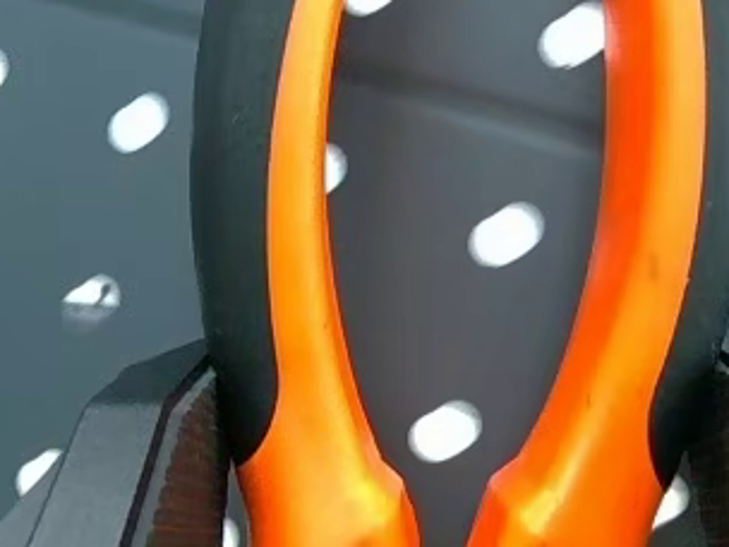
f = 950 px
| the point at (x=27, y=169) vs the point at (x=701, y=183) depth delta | 3.8 centimetres |
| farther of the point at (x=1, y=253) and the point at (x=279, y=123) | the point at (x=1, y=253) |
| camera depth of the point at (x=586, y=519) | 8.5 centimetres |
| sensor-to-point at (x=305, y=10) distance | 8.5 centimetres |
